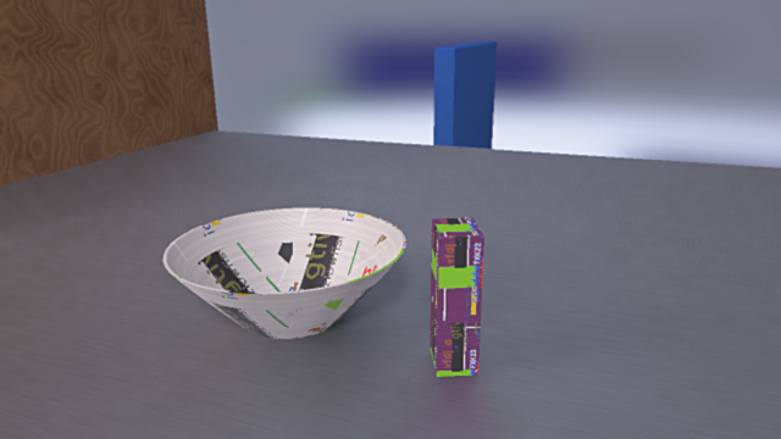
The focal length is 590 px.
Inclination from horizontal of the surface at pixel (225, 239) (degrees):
51°
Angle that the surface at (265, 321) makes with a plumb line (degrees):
41°
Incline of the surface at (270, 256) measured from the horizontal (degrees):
49°
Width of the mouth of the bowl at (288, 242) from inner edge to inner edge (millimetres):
159 mm
